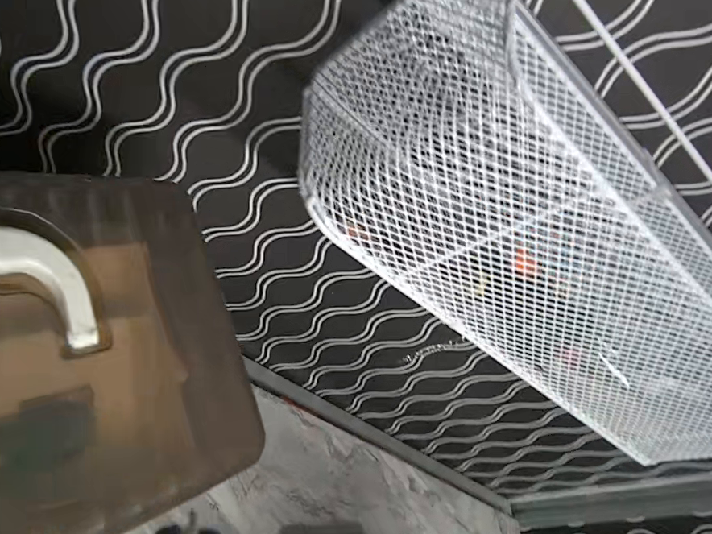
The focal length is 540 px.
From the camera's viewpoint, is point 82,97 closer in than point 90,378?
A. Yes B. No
B. No

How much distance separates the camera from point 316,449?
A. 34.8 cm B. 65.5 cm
B. 65.5 cm

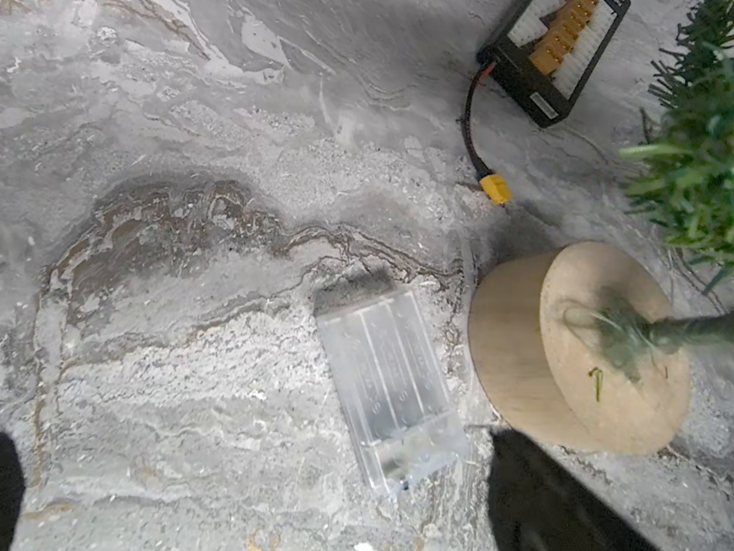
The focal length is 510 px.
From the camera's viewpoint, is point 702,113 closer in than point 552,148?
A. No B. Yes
B. Yes

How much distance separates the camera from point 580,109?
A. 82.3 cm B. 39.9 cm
B. 39.9 cm

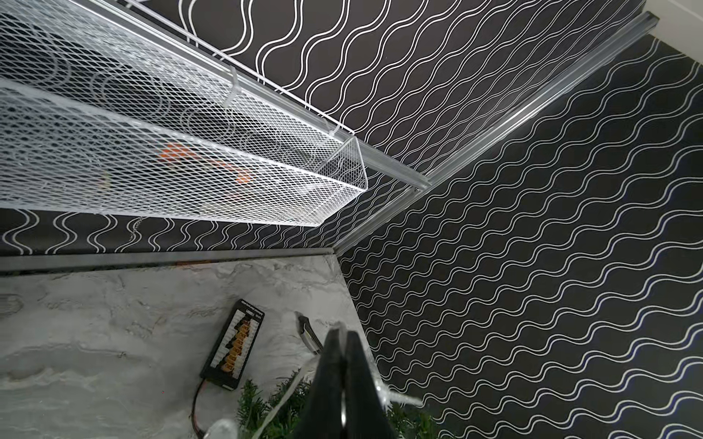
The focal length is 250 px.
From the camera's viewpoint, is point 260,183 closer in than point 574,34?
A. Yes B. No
A. Yes

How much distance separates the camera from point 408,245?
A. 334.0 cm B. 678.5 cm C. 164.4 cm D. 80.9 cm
D. 80.9 cm

